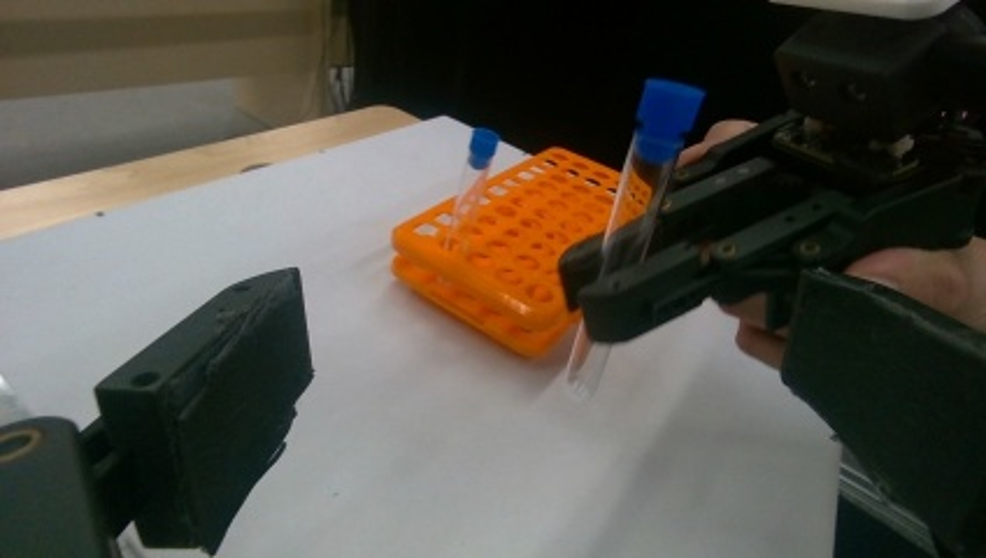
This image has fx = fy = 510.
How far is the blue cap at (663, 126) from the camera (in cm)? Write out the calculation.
True span ≈ 2.1 cm
Opposite edges: (653, 162), (676, 84)
Apparent span = √((676 − 653)² + (162 − 84)²) = 81 px
Depth = focal length × true span ÷ apparent span = 510 × 2.1 ÷ 81 = 13.2 cm
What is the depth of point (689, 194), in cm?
18.4
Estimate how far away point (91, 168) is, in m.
1.56
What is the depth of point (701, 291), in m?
0.16
